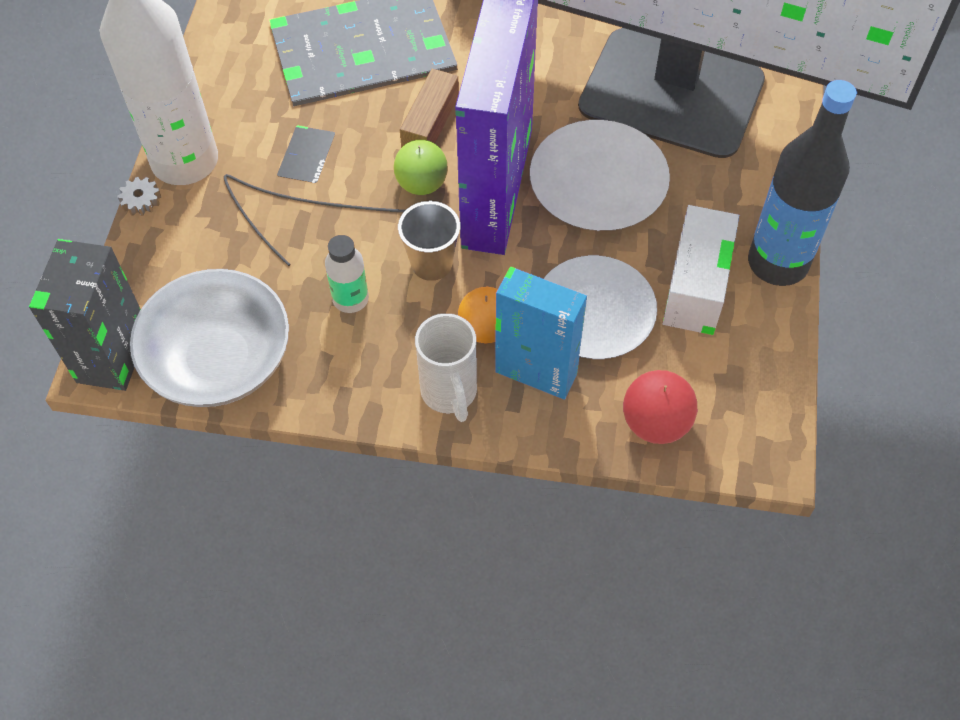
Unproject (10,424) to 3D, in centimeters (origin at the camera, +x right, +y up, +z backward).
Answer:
(-91.6, -12.6, -234.8)

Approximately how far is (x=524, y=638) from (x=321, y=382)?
2.980 ft

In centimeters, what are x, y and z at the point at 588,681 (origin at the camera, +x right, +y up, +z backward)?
(18.9, -55.9, -209.3)

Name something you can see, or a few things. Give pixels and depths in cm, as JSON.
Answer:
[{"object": "gear", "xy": [141, 202], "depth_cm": 151.1}, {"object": "book", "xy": [360, 47], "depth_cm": 164.4}]

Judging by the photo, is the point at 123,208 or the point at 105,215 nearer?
the point at 123,208

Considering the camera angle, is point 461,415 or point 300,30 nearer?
point 461,415

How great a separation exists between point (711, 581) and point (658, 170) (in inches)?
36.86

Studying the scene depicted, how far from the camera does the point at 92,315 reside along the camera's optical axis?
4.164 ft

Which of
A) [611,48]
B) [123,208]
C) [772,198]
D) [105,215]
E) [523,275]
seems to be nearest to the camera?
[523,275]

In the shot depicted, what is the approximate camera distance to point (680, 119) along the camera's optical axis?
157.7cm

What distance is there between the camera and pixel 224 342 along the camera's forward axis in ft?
4.660

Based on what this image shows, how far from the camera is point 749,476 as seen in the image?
1.335m

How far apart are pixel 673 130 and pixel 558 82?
0.570 ft

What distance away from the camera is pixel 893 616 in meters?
2.146

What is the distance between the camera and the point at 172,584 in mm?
2185

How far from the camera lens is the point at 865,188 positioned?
2618 millimetres

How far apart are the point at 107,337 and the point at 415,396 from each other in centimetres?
34.7

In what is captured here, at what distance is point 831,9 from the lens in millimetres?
1393
